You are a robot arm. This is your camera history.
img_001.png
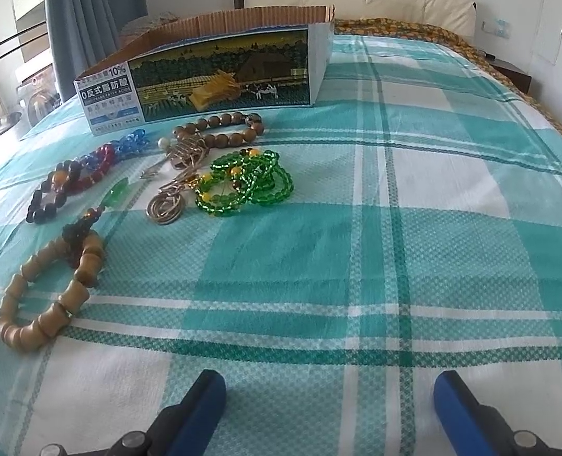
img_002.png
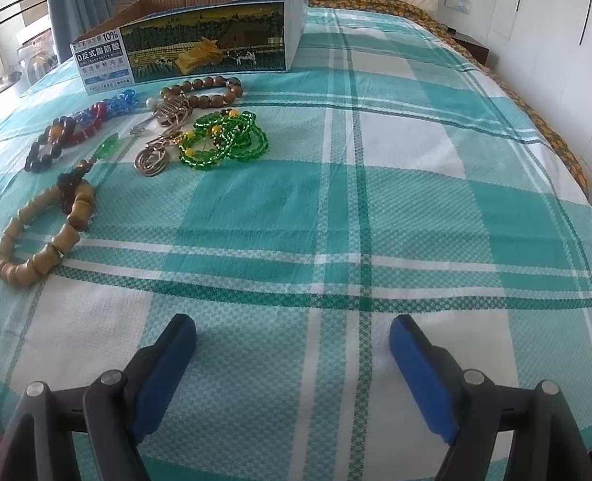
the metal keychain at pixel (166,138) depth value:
0.194 m
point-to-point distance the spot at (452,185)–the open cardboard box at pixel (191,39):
0.283 m
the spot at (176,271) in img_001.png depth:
0.162 m
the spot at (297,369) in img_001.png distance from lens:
0.116 m
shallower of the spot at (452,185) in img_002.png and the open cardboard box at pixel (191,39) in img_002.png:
the spot at (452,185) in img_002.png
